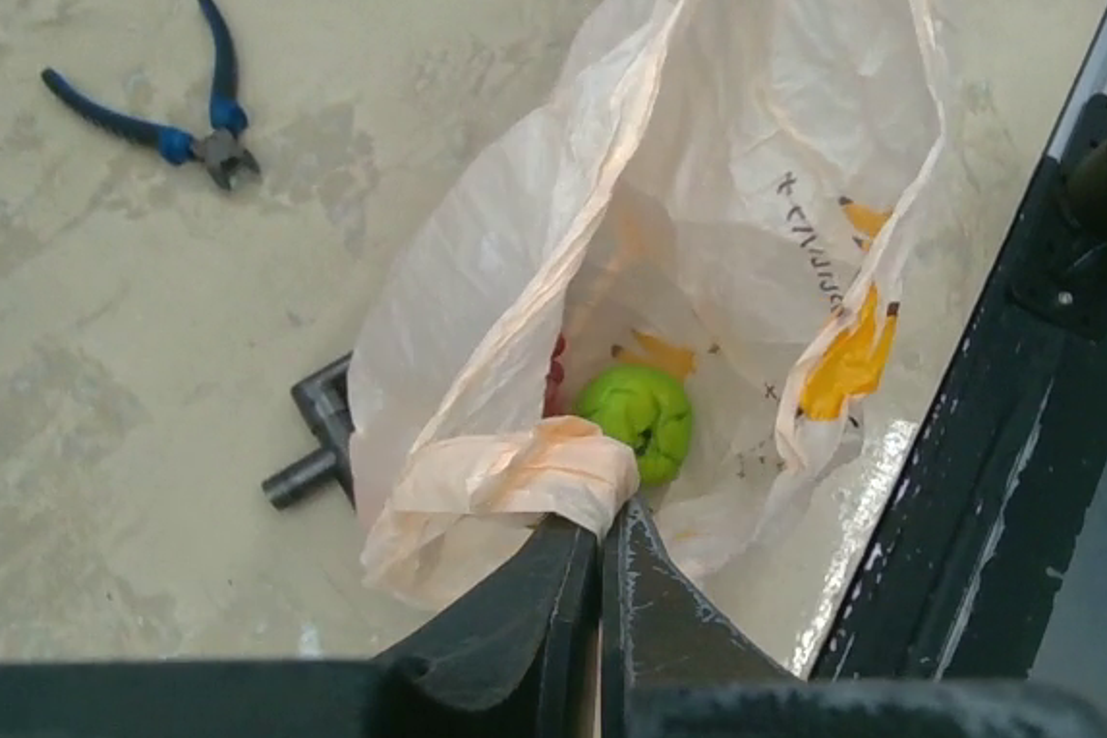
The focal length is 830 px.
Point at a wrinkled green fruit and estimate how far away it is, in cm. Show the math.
Position in the image: (634, 400)
Edge pixels: (604, 372), (683, 457)
Size in the image = sqrt((683 - 604)^2 + (457 - 372)^2) = 116 px
Actual size: about 5.9 cm
Distance from the camera = focal length * actual size / size in the image = 830 * 5.9 / 116 = 42.2 cm
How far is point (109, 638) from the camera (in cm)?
43.3
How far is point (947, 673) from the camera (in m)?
0.474
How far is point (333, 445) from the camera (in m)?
0.457
